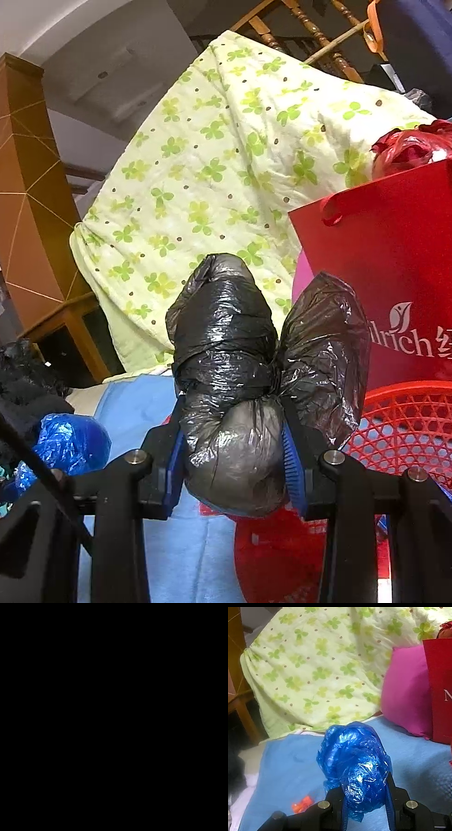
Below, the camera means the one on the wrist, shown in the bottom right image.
distance camera the crumpled blue plastic bag at (355, 762)
A rough figure will do. Reply in plain English.
The crumpled blue plastic bag at (355, 762) sits about 10 centimeters away.

distance camera the red paper gift bag at (444, 696)
A rough figure will do. Reply in plain English.
The red paper gift bag at (444, 696) sits about 33 centimeters away.

distance camera the light blue sheet at (415, 760)
A rough figure will do. Reply in plain English.
The light blue sheet at (415, 760) sits about 40 centimeters away.

distance camera the small orange scrap at (301, 804)
A rough figure will do. Reply in plain English.
The small orange scrap at (301, 804) sits about 38 centimeters away.

distance camera the spot at (418, 616)
A rough figure will do. Reply in plain English.
The spot at (418, 616) sits about 52 centimeters away.

